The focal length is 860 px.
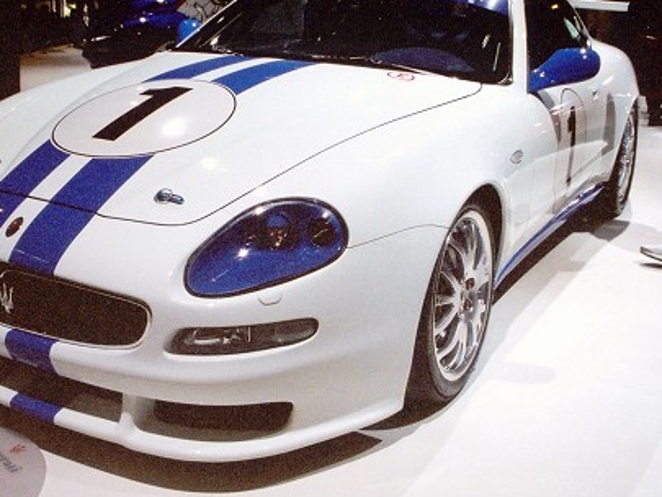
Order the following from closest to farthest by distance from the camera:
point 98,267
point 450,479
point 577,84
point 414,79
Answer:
point 98,267, point 450,479, point 414,79, point 577,84

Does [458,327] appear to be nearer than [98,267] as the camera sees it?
No

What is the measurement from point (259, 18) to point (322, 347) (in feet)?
5.95

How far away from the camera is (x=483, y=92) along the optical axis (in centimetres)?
273

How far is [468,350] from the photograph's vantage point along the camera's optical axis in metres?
2.62

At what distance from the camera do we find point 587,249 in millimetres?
4227

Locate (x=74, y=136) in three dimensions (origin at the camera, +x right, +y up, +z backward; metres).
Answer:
(-0.70, 0.31, -2.31)

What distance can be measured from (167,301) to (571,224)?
3.24 m

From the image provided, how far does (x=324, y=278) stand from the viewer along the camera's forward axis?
1898 millimetres

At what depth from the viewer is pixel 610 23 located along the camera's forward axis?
829cm

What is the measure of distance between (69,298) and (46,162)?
46cm

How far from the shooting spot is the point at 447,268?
246 centimetres

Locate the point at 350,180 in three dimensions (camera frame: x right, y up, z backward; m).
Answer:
(0.05, 0.16, -2.05)

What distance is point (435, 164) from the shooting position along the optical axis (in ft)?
7.45

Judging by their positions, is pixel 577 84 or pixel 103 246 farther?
pixel 577 84

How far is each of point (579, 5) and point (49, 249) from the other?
5.82 meters

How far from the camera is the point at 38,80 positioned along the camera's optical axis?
8.33 metres

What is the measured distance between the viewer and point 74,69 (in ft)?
31.2

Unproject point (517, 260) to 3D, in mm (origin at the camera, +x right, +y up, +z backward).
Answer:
(671, -43, -3130)

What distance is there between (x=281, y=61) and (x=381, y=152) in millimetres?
877

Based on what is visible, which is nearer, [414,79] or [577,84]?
[414,79]

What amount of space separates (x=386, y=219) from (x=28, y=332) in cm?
87

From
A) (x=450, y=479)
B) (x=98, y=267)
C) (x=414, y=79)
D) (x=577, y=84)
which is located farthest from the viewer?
(x=577, y=84)
